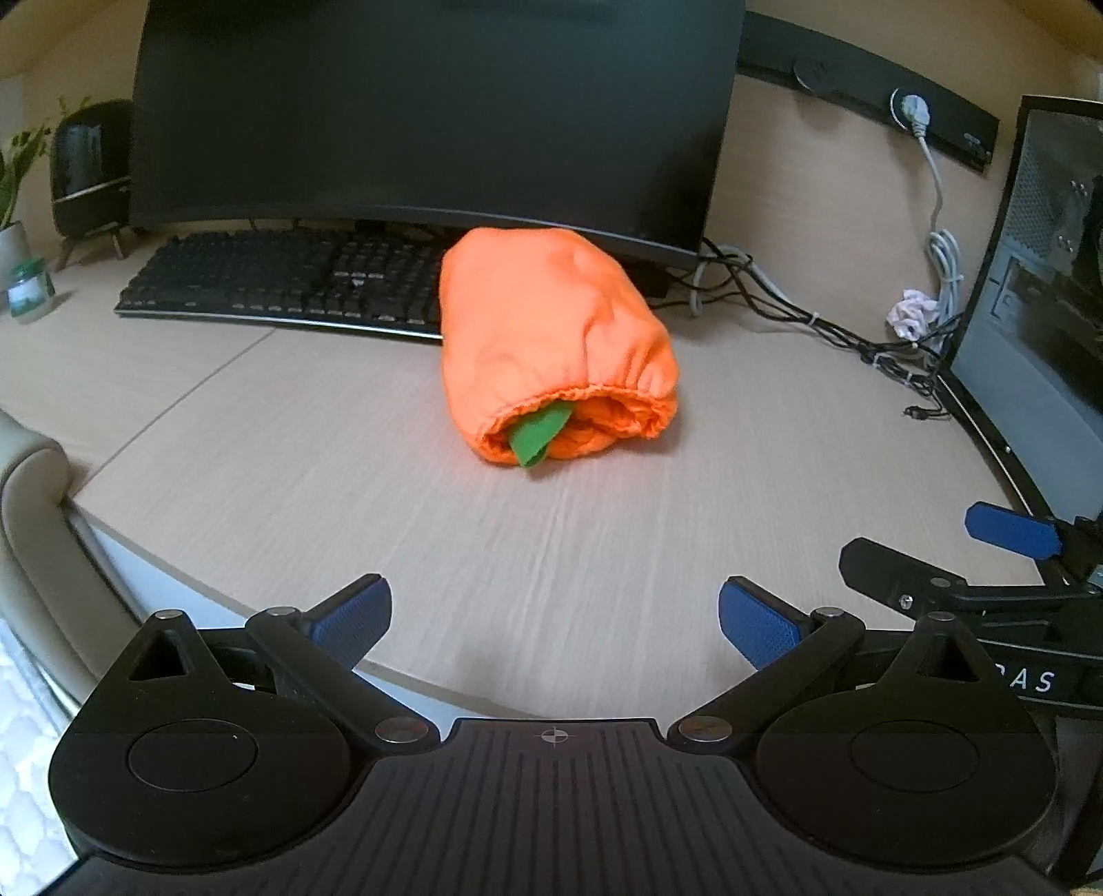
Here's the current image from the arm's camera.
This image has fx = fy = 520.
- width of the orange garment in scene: 15.2 cm.
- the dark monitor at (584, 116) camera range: 35.6 cm.
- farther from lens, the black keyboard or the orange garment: The black keyboard.
